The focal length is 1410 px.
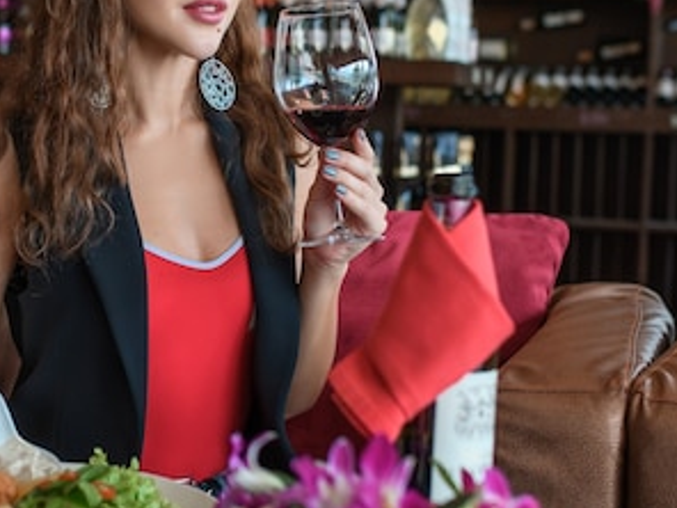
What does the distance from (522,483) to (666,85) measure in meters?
5.45

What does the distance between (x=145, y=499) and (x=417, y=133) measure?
19.4 feet

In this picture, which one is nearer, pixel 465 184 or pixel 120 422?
pixel 465 184

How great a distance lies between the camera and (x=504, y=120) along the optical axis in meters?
6.83

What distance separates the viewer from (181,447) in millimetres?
1717

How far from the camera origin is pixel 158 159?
1817mm

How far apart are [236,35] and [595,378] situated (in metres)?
0.66

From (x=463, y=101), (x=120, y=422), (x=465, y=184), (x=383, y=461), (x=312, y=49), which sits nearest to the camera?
(x=383, y=461)

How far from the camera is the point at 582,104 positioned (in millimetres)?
7004

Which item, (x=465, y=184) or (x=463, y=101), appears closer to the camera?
(x=465, y=184)

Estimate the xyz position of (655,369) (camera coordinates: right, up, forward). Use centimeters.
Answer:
(38, -14, 176)

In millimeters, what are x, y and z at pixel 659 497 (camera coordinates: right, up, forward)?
(366, -279, 1670)

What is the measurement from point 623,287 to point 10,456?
1.28 metres

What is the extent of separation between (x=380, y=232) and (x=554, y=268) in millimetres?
964

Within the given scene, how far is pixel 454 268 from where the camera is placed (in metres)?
0.84

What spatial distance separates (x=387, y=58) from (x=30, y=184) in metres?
2.70

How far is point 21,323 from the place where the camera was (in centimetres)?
174

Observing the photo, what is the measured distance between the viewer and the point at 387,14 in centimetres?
460

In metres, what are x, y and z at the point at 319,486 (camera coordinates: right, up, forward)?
(-0.01, -0.12, 0.75)

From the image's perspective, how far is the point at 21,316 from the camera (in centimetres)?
173

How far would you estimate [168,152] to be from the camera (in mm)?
1828

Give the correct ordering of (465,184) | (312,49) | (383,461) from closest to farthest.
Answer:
(383,461) < (465,184) < (312,49)

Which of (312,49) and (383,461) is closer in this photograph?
(383,461)
